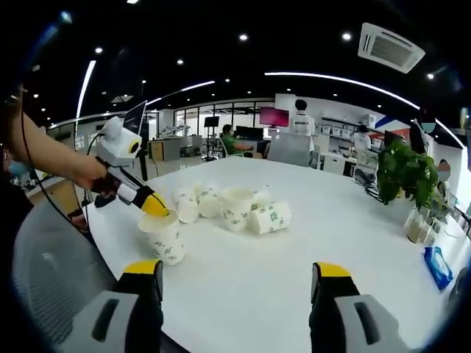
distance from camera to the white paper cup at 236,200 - 31.3 centimetres
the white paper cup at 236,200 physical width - 6.2 centimetres
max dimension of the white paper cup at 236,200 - 10.1 centimetres
